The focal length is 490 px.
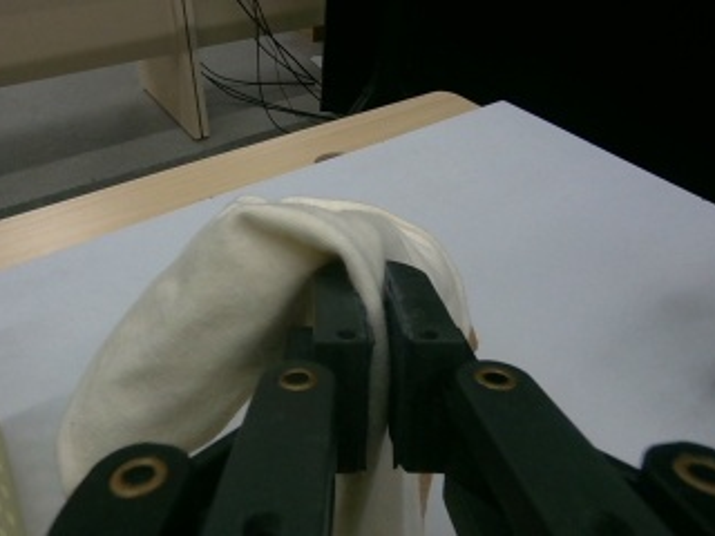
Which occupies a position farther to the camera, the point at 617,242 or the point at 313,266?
the point at 617,242

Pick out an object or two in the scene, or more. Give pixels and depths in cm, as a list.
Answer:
- cloth [222, 324]: 10.6 cm

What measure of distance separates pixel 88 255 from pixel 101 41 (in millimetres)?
1406

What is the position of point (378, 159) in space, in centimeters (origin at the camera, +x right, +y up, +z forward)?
(2.1, 11.3, 50.8)

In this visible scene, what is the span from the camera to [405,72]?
4.920 feet

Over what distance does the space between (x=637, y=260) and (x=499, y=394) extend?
1.353 feet

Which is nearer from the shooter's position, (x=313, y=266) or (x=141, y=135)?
(x=313, y=266)

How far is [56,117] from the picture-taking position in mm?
1901

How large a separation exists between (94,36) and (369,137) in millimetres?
1299

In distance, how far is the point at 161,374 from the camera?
0.361ft

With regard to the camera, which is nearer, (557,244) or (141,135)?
(557,244)

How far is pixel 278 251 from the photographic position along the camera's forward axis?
0.104 metres

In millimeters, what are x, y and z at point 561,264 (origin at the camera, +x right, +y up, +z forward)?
(166, 3, 407)

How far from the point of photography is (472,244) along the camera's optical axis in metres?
0.418

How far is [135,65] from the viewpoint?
2298 millimetres

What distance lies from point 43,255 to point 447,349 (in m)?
0.390

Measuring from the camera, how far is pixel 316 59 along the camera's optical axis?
7.738ft

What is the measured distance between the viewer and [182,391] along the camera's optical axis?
11.1 cm
